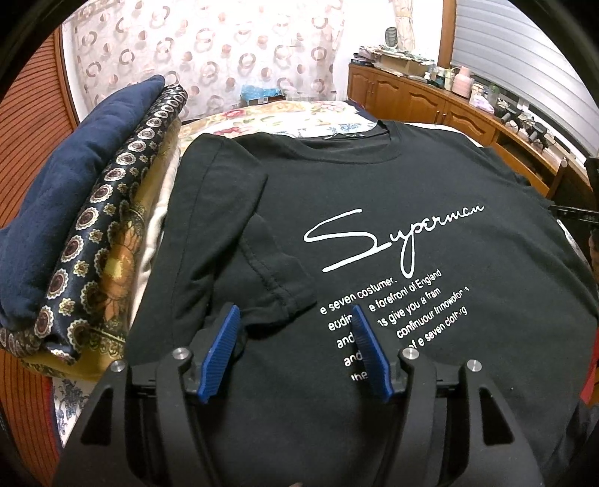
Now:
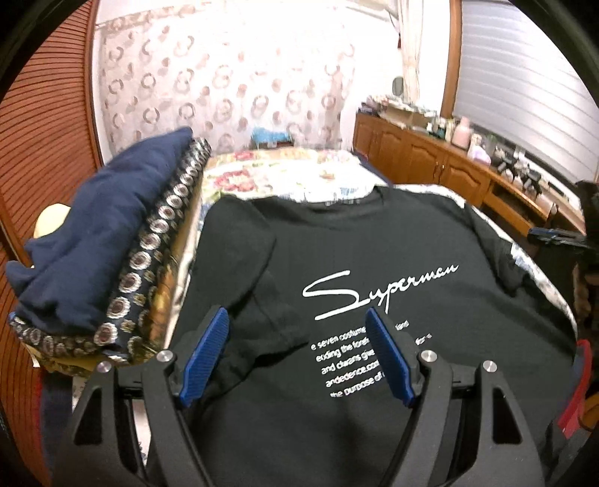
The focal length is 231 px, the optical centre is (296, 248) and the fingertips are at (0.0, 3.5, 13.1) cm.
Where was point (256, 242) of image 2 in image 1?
[243, 182]
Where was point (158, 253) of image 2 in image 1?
[109, 205]
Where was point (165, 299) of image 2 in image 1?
[125, 264]
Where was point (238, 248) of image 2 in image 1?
[220, 191]
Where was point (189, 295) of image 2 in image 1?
[161, 256]
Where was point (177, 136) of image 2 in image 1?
[146, 84]
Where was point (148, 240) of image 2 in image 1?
[99, 192]
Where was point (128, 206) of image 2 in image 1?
[79, 157]
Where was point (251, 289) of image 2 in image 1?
[237, 238]
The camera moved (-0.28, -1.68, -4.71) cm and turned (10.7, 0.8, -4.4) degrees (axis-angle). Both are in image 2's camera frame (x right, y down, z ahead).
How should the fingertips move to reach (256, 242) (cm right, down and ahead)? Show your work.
In image 1: (243, 182)
Lens distortion: too large to triangulate
Estimated depth ≈ 22.7 cm
Right of the camera = (x − centre x) × depth ÷ focal length = (256 − 296) × 22.7 ÷ 231 = -3.9 cm
Down from the camera = (y − centre y) × depth ÷ focal length = (242 − 248) × 22.7 ÷ 231 = -0.6 cm
From the fingertips = (right, down, depth) − fingertips = (-3.9, -0.6, 22.7) − (0.0, 3.5, 13.1) = (-3.9, -4.1, 9.6) cm
Between the fingers? no
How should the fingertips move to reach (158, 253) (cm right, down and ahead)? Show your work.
In image 1: (109, 205)
Lens distortion: too large to triangulate
Estimated depth ≈ 14.2 cm
Right of the camera ≈ -9.8 cm
Down from the camera ≈ 0.3 cm
From the fingertips = (right, down, depth) − fingertips = (-9.8, 0.3, 14.2) − (0.0, 3.5, 13.1) = (-9.8, -3.2, 1.1) cm
Between the fingers? no
